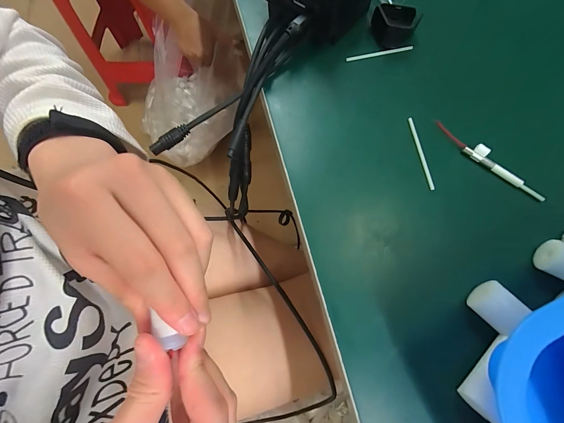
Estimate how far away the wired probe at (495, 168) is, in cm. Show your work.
Endpoints: (441, 130), (543, 196)
Actual span ≈ 8.7 cm
Span in pixels = √((543 − 441)² + (196 − 130)²) = 121 px
Focal length ≈ 260 px
Distance from the camera = focal length × actual span / span in pixels = 260 × 8.7 / 121 = 18.7 cm
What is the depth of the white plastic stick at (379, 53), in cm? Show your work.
Endpoints: (345, 60), (413, 47)
Actual span ≈ 5.9 cm
Span in pixels = √((413 − 345)² + (60 − 47)²) = 69 px
Distance from the camera = focal length × actual span / span in pixels = 260 × 5.9 / 69 = 22.2 cm
